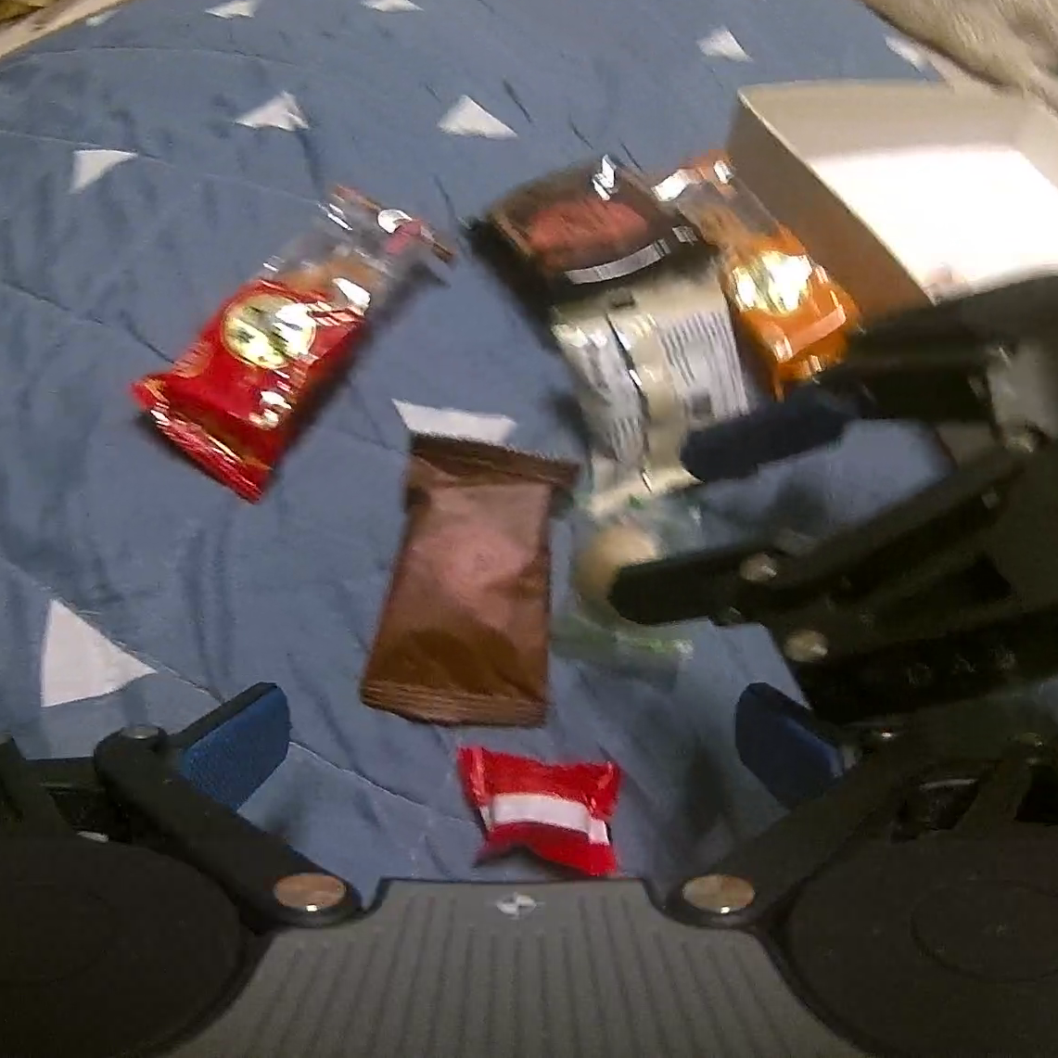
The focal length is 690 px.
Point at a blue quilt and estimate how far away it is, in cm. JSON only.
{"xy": [13, 562], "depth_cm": 19.2}
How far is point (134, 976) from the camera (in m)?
0.04
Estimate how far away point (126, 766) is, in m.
0.08
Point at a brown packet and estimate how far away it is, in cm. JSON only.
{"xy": [461, 637], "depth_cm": 20.0}
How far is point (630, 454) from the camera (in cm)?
23.0
